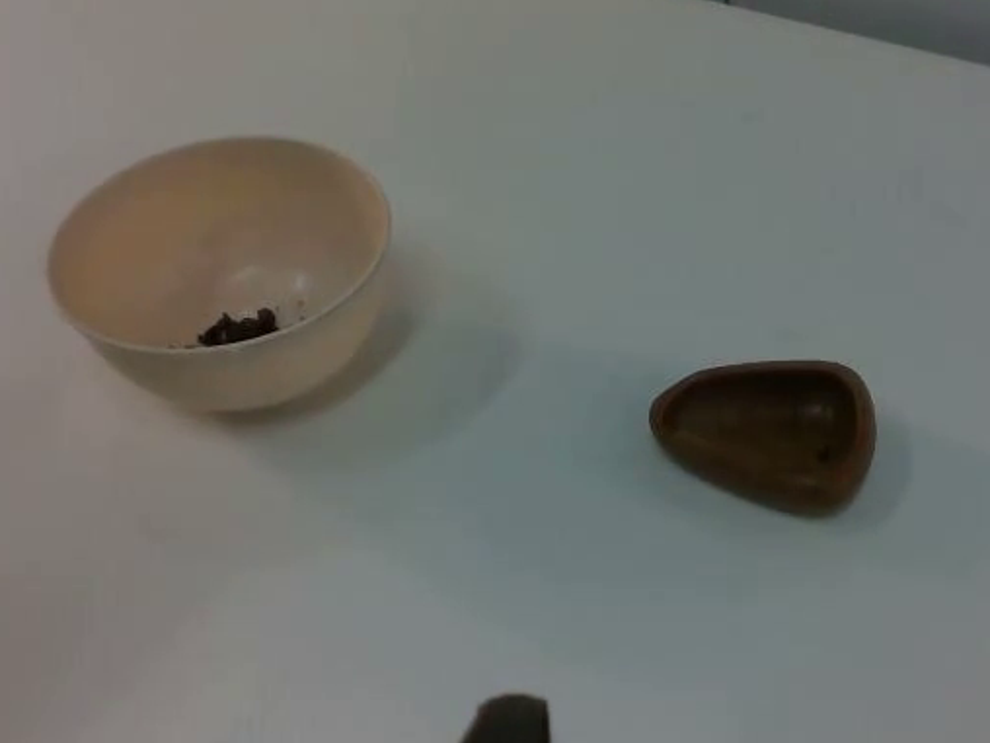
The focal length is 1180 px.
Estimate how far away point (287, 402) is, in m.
0.54
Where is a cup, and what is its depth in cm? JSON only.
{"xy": [766, 431], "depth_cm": 51.5}
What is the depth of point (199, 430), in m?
0.53
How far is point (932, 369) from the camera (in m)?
0.54
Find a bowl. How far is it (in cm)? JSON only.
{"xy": [221, 268], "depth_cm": 57.8}
